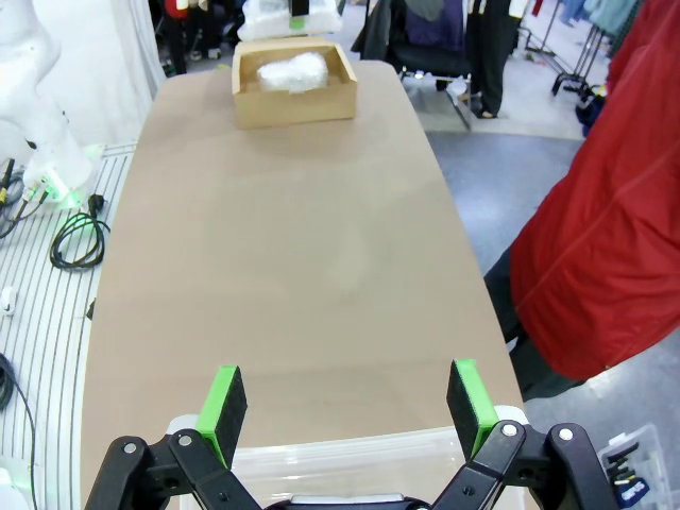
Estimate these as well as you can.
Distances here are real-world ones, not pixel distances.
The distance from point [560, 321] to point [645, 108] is 0.38 meters.
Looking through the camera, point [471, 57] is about 2.14 meters away.
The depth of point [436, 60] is 1.92 meters.
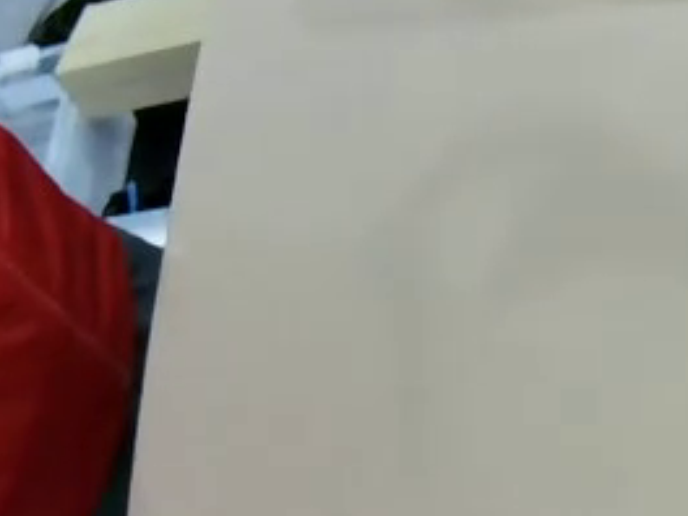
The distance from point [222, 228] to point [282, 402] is 0.12 meters.
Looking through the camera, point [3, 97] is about 1.98 meters away.
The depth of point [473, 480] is 0.46 meters.
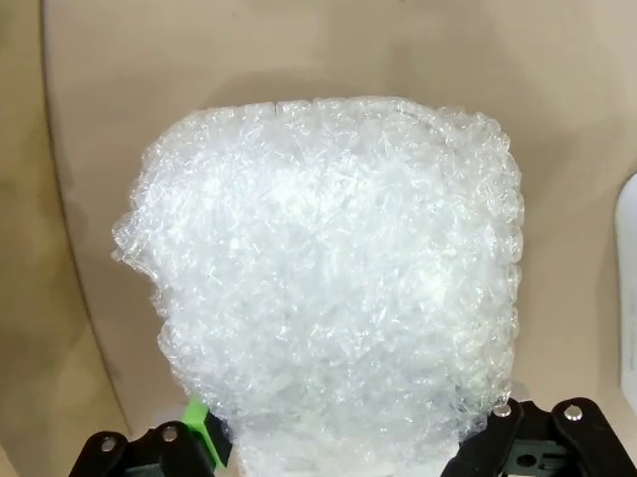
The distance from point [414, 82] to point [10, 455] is 0.20 meters.
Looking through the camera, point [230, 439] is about 0.12 meters away.
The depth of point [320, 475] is 0.12 meters.
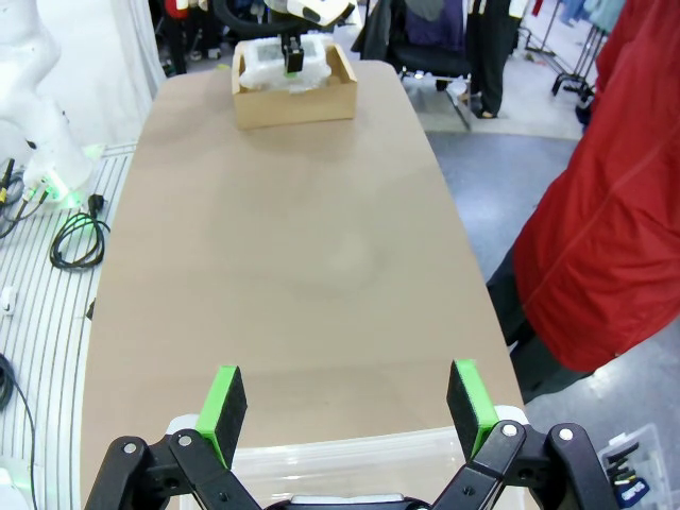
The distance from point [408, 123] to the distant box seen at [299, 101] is 0.23 meters.
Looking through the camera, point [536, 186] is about 2.02 meters away.
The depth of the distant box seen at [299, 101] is 0.71 meters.
